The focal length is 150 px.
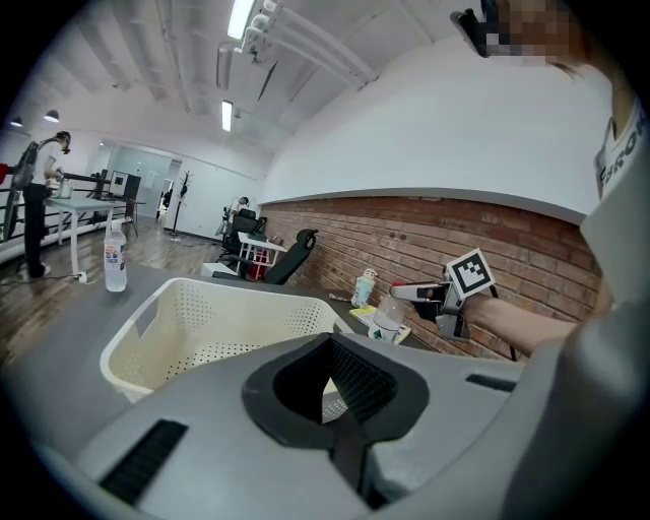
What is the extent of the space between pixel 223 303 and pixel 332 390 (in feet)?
0.92

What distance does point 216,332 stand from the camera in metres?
0.30

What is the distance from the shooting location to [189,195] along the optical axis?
3.27 m

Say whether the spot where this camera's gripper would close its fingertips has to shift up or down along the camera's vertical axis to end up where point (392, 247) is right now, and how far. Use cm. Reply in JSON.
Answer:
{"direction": "up", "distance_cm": 11.5}

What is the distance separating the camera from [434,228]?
66.6cm

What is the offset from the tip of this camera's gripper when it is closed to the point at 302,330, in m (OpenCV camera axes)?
(-0.073, 0.144, 0.281)

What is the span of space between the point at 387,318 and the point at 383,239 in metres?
0.68

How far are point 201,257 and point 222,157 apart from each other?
3.04 m

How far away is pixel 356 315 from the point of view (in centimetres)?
69.3

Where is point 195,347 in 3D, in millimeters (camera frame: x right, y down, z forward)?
(-293, 202, 253)

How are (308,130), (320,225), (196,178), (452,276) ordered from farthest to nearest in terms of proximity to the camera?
1. (196,178)
2. (308,130)
3. (320,225)
4. (452,276)

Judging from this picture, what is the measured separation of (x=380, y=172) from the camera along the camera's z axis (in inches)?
32.41

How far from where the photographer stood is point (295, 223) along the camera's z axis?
199.4 centimetres

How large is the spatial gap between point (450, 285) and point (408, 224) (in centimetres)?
65.1

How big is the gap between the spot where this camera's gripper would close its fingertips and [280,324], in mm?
308

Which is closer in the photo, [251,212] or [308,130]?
[308,130]

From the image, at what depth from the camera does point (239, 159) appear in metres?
3.72

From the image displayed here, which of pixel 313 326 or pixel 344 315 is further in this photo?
pixel 344 315

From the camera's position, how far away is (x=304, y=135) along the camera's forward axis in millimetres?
2204

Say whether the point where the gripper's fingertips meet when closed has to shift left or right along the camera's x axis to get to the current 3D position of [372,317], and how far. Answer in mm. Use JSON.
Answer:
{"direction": "right", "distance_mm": 220}

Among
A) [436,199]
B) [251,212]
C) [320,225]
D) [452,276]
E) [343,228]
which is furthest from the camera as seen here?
[251,212]

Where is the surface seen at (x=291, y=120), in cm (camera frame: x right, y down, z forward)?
(-69.4, -281.3, 247.5)

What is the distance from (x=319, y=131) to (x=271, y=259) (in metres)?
1.92

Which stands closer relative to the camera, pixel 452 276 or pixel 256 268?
pixel 452 276

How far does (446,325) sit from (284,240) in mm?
2147

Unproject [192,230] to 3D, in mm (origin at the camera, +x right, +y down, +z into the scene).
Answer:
(-3850, -808, 3580)

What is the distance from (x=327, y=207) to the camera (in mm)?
1444
